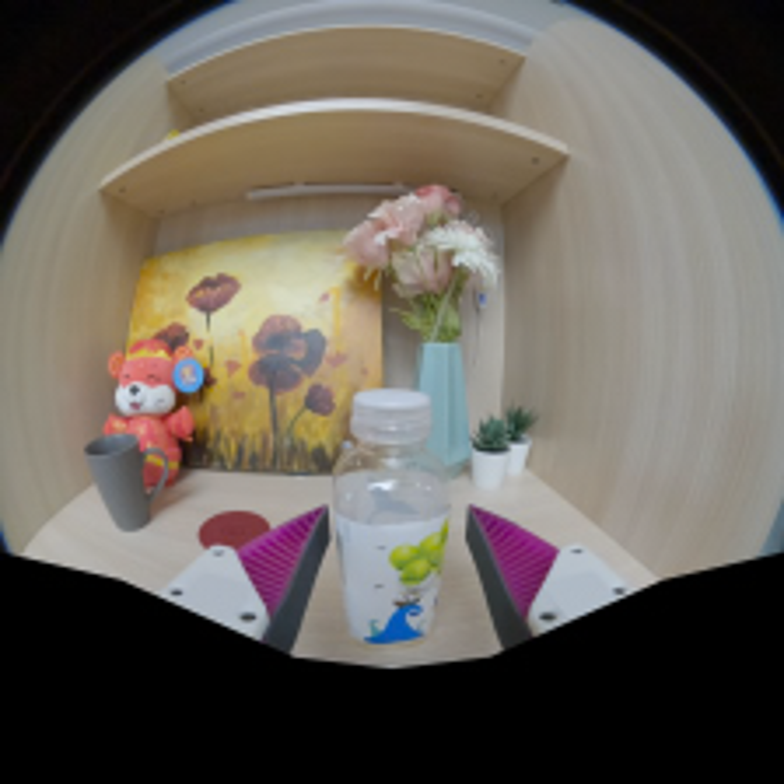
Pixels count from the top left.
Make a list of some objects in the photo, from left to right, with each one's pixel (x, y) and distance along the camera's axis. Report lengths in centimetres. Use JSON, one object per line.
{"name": "red plush toy", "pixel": [148, 376], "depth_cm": 33.6}
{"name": "dark red coaster", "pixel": [232, 530], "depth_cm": 28.7}
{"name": "yellow flower painting", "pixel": [285, 330], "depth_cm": 44.8}
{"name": "clear plastic bottle", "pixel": [390, 495], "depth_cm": 13.5}
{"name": "pink flower bouquet", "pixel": [421, 239], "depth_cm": 36.3}
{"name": "light blue vase", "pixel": [439, 372], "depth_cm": 40.6}
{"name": "small potted succulent", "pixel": [491, 453], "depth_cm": 42.6}
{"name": "small potted succulent", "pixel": [519, 421], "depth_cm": 44.9}

